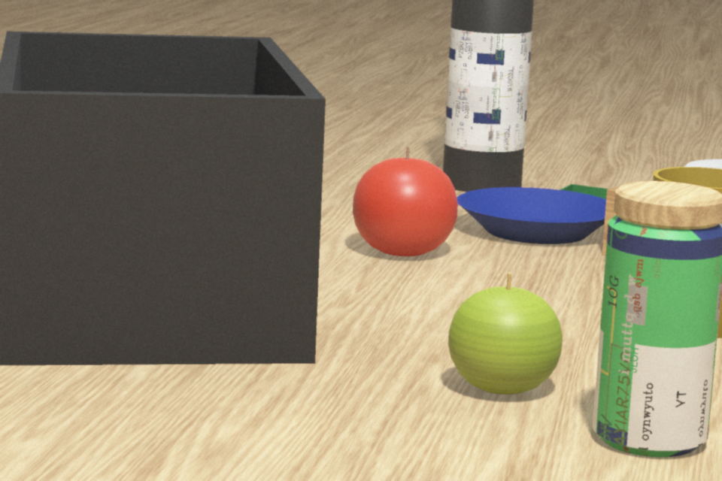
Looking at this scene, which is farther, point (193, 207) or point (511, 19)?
point (511, 19)

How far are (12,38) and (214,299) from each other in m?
0.315

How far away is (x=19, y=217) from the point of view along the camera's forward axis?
1104mm

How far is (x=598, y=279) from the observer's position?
1402mm

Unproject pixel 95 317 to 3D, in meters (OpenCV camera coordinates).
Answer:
(-0.164, 0.048, 1.126)

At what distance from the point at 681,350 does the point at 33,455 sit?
1.164ft

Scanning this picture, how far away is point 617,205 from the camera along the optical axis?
1002 mm

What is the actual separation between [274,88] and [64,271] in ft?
0.802

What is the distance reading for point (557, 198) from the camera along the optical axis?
5.250ft

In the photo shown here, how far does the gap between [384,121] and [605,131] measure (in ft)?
0.829

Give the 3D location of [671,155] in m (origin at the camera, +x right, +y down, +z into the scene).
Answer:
(0.331, -0.090, 1.939)

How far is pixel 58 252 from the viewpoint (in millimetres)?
1113

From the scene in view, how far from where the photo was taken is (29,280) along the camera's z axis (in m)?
1.114

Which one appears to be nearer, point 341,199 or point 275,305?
point 275,305

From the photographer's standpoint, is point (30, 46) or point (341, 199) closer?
point (30, 46)

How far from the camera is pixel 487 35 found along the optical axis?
166.8cm

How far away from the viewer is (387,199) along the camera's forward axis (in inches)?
55.36
